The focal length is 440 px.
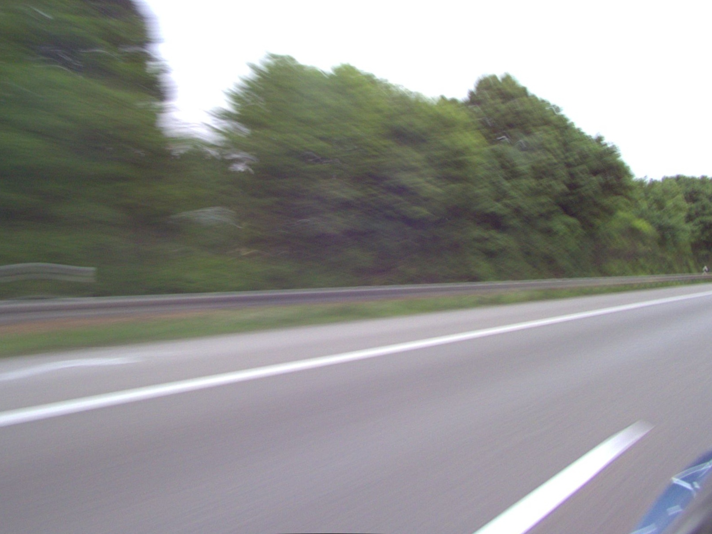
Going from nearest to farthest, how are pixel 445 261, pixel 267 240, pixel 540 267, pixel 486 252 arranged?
pixel 267 240
pixel 445 261
pixel 486 252
pixel 540 267

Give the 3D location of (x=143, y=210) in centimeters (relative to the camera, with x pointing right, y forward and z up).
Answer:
(-626, 1267, 160)

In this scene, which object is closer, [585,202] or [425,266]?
[425,266]

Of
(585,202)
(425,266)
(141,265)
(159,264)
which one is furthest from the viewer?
(585,202)

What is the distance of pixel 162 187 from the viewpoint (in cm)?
1344

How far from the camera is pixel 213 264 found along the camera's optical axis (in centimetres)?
1315

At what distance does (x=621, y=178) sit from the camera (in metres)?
32.0

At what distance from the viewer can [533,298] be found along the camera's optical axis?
60.5ft

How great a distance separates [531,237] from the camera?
89.8ft

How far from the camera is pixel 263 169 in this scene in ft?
48.0

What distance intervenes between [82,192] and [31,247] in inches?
110

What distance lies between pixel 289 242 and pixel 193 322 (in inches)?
213

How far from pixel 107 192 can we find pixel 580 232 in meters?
29.0

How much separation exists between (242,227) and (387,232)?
7.05 meters

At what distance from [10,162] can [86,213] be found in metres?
1.86

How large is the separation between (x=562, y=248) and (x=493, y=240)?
757 centimetres

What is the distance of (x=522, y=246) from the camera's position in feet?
88.5

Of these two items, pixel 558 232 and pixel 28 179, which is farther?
pixel 558 232

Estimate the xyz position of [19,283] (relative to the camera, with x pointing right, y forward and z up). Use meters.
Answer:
(-7.95, 10.01, -0.39)

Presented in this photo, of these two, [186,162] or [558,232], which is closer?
[186,162]

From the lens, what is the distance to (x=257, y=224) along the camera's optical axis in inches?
616

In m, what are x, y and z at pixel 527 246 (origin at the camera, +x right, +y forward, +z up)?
(10.50, 27.74, 1.21)

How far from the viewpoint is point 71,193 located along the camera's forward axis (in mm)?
12280
